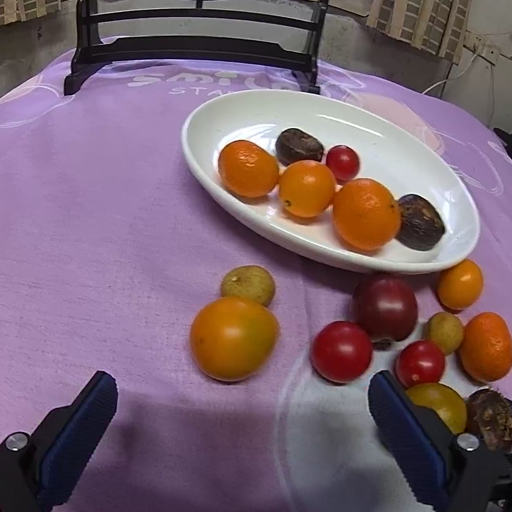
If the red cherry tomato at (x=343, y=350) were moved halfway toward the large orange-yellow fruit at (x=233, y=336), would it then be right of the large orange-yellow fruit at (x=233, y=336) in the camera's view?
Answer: Yes.
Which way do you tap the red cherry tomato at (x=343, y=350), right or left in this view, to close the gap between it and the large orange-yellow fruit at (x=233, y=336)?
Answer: Left.
